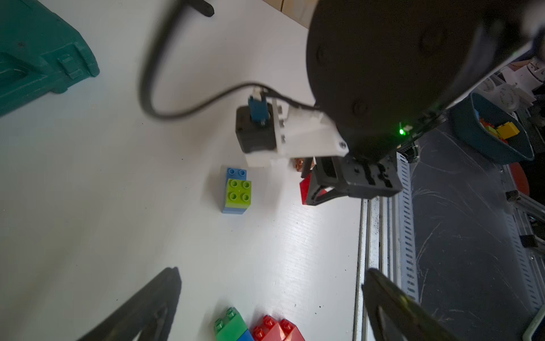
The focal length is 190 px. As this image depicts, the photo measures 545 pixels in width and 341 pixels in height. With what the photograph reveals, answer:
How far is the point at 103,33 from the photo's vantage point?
1.084ft

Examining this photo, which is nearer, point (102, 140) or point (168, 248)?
point (168, 248)

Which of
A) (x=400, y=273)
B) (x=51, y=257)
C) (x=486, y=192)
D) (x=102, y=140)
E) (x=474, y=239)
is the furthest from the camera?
(x=486, y=192)

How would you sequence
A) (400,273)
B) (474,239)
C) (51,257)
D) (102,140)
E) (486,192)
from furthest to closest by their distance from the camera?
1. (486,192)
2. (474,239)
3. (400,273)
4. (102,140)
5. (51,257)

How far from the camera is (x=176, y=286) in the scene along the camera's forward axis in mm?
93

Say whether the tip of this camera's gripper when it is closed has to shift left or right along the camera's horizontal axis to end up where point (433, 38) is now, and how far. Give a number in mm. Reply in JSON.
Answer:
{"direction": "right", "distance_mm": 53}

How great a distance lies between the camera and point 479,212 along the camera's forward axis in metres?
0.491

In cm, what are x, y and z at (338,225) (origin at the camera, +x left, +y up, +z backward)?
(-12.2, -9.5, -34.5)

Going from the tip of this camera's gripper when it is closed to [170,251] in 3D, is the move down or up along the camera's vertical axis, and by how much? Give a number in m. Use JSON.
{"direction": "down", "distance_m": 0.050}

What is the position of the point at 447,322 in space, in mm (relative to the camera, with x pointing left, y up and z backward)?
(-311, -253, -336)

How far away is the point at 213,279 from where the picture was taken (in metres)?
0.252

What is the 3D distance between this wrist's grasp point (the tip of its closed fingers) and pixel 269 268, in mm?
203

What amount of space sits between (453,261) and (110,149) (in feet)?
2.142

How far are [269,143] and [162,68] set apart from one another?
30.5 cm

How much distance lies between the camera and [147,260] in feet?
0.774

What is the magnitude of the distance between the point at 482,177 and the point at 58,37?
3.181 feet

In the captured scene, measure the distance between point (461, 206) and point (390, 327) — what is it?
0.583 metres

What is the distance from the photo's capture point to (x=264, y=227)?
0.299 meters

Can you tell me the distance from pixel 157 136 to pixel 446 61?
0.332 meters

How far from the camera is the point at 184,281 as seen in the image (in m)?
0.241

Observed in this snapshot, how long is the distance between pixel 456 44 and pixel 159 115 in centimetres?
35.0

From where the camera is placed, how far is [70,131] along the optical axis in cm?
26.0

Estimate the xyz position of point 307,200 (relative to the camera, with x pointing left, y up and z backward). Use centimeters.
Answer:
(-4.5, -3.6, -23.7)

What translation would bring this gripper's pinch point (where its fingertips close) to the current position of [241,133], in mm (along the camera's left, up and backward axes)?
(25, 78, -60)

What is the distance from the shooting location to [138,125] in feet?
0.962

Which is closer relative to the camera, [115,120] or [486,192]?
[115,120]

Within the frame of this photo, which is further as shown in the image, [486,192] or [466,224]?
[486,192]
